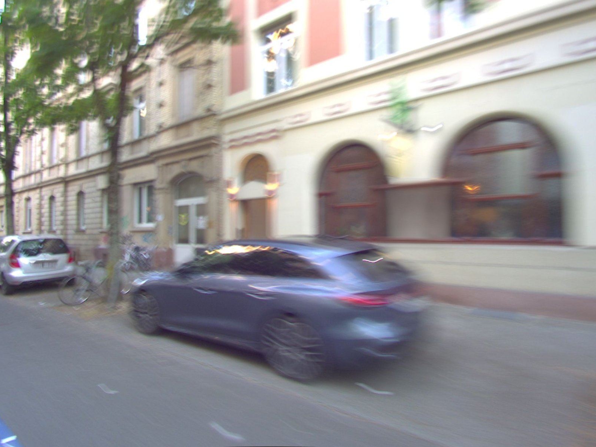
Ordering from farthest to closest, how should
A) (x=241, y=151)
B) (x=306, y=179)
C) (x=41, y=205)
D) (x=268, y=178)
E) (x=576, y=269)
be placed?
(x=41, y=205)
(x=268, y=178)
(x=241, y=151)
(x=306, y=179)
(x=576, y=269)

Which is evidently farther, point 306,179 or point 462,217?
point 306,179

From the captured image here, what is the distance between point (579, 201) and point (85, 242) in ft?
59.5

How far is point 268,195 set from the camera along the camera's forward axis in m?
10.0

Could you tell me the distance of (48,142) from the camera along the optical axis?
65.2ft

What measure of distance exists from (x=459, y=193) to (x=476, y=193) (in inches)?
11.5

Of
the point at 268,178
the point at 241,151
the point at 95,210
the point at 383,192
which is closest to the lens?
the point at 383,192

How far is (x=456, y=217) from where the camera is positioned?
297 inches

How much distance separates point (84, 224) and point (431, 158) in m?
17.2

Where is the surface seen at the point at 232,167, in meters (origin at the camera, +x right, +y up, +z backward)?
(-1.99, 1.63, -11.08)

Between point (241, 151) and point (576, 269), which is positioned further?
point (241, 151)

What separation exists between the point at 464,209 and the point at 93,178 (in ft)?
51.8

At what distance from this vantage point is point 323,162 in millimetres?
9302

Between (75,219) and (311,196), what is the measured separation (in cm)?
1420

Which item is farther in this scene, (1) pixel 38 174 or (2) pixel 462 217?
(1) pixel 38 174

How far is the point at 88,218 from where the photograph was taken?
17.0 metres

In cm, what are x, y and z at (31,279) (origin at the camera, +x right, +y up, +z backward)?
(-711, -146, -947)

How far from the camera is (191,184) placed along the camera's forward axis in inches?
541

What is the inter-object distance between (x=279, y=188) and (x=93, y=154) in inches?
461

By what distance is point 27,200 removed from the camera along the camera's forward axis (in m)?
22.0

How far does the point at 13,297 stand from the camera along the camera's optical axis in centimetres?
938

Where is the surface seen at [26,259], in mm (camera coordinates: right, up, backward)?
(-7187, -913, -9385)

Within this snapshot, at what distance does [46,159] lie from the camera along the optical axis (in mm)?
20190
